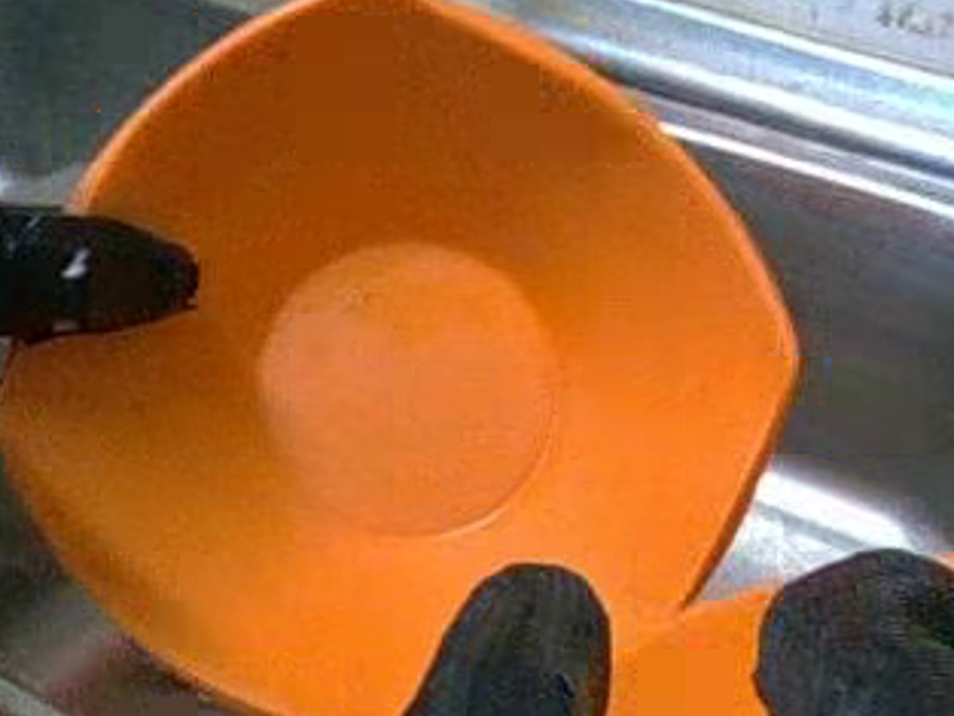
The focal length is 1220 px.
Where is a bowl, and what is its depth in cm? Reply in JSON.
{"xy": [379, 382], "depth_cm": 35.6}
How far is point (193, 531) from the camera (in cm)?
33.3
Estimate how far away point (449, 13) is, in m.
0.306
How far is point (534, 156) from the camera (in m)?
0.332
